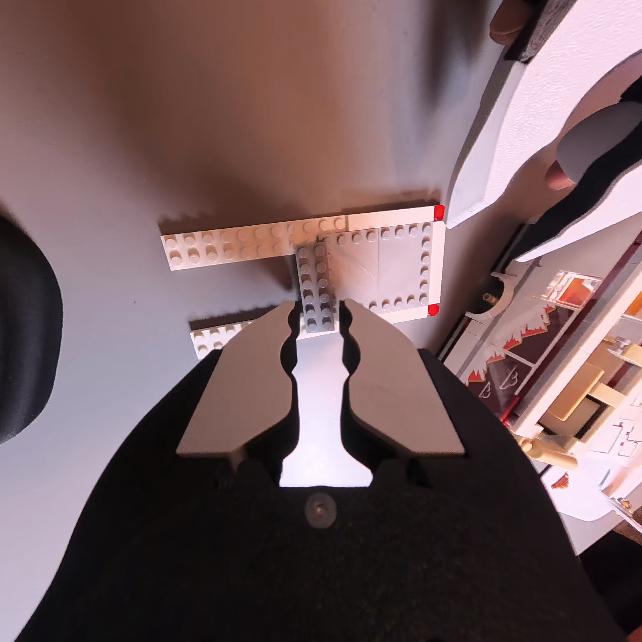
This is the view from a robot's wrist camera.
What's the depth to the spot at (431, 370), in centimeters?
8.6 cm.
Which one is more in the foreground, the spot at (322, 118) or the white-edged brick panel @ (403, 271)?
The spot at (322, 118).
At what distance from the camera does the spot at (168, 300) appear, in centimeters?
13.6 cm.
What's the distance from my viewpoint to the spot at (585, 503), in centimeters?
31.0 cm.
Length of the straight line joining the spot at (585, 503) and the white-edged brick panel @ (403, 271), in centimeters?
38.5 cm.
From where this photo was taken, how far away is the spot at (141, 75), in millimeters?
105 mm.
